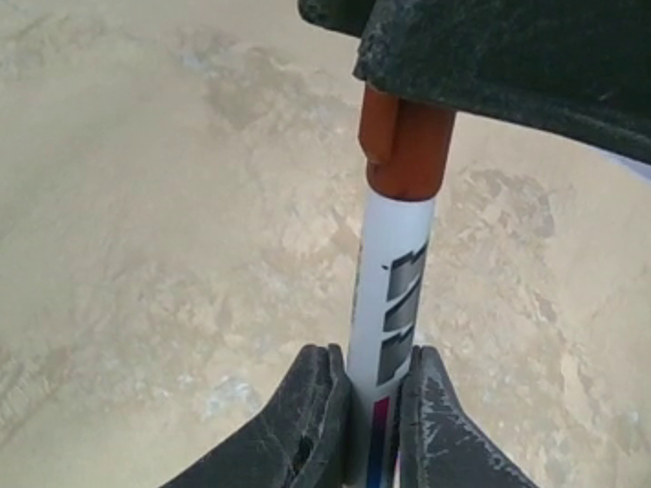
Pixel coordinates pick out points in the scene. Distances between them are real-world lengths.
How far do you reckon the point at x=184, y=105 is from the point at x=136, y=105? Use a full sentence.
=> Taking depth into account, the point at x=184, y=105 and the point at x=136, y=105 are 0.031 metres apart.
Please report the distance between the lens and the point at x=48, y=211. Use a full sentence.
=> The point at x=48, y=211 appears at a camera distance of 0.481 metres.
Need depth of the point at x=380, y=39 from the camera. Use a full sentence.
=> The point at x=380, y=39 has a depth from the camera of 0.088 metres.
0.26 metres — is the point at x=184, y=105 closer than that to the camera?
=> no
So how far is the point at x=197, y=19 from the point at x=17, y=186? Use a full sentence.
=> The segment joining the point at x=197, y=19 and the point at x=17, y=186 has a length of 0.194 metres.
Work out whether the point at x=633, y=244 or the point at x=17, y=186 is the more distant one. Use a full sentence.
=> Ranking the point at x=633, y=244 and the point at x=17, y=186 by depth, the farther comes out as the point at x=633, y=244.
